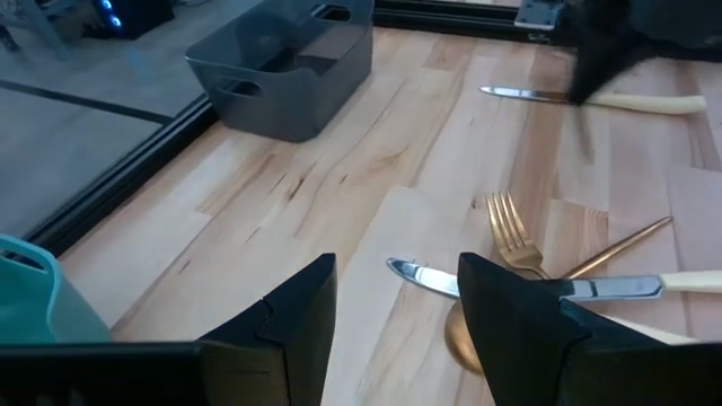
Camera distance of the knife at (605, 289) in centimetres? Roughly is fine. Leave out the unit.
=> 23
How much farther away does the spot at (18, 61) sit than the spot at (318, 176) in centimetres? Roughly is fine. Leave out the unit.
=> 219
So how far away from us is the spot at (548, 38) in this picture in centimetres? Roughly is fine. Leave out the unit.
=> 47
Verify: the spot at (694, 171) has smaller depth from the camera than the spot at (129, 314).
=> nope
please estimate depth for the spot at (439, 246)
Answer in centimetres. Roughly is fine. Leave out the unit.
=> 28
